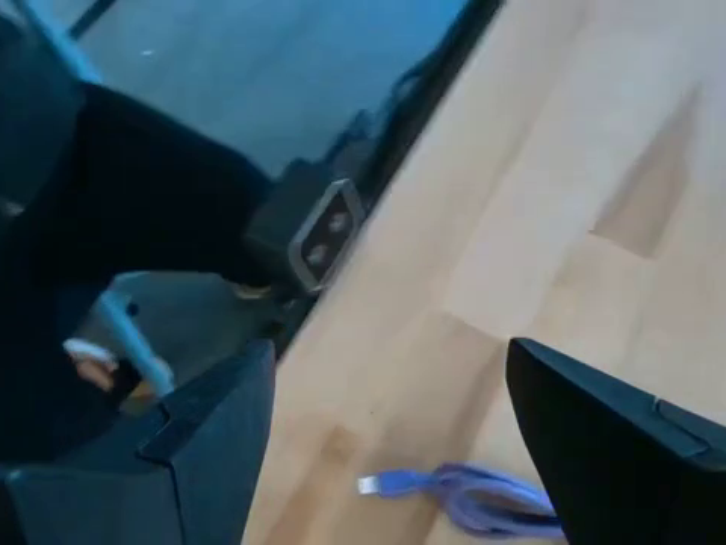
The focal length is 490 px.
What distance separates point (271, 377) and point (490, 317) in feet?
0.51

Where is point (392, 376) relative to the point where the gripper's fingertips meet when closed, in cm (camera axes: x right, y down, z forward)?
(0.5, 2.9, 11.7)

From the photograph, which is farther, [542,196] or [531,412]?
[542,196]

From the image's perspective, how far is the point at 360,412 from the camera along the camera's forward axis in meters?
0.22

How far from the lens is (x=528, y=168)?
261 mm

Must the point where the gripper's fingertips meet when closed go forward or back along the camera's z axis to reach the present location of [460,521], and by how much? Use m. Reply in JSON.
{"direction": "forward", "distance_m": 0.085}

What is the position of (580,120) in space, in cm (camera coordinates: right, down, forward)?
(11.8, -8.3, 26.9)

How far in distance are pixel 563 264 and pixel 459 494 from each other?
0.12m

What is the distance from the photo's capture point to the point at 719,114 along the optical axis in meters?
0.26

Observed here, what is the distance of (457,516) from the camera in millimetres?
195

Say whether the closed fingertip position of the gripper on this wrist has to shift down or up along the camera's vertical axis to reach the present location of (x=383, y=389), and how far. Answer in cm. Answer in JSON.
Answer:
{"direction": "down", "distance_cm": 3.5}

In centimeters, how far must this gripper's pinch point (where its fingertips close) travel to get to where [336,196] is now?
11.4

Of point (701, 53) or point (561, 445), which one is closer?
point (561, 445)

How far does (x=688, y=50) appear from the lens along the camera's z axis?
279mm

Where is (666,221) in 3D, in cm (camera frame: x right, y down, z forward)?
(14.8, -2.5, 24.0)

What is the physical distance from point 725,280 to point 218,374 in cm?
23.8

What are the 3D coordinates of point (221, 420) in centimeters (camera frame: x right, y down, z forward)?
(-2.1, 2.2, 7.2)

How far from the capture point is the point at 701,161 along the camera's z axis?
0.25 m

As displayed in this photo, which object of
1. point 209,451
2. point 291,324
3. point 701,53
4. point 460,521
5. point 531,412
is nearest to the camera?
point 209,451

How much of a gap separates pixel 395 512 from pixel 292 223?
0.418 feet

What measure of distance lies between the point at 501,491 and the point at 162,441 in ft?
0.55

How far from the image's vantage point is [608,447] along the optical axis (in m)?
0.07

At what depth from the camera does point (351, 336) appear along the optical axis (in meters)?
0.24

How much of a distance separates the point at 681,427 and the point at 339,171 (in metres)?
0.17

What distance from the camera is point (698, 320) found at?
220 millimetres

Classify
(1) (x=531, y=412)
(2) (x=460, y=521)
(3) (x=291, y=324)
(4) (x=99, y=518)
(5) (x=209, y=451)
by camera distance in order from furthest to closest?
(3) (x=291, y=324) > (2) (x=460, y=521) > (1) (x=531, y=412) > (5) (x=209, y=451) > (4) (x=99, y=518)
